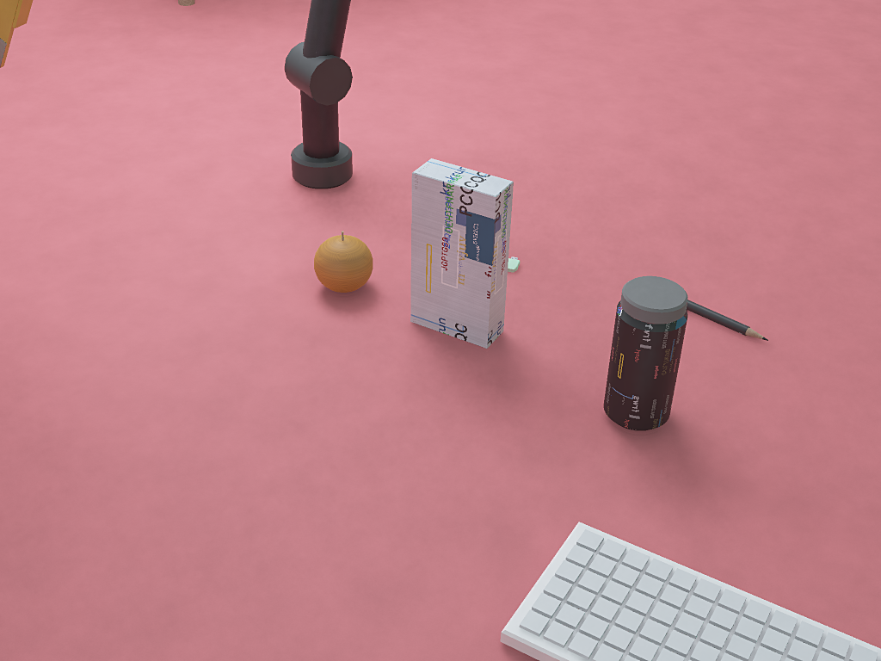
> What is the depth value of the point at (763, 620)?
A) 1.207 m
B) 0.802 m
B
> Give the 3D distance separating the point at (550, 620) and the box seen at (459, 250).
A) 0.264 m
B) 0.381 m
B
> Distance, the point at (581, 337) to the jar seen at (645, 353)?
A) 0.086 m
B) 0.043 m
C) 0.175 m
C
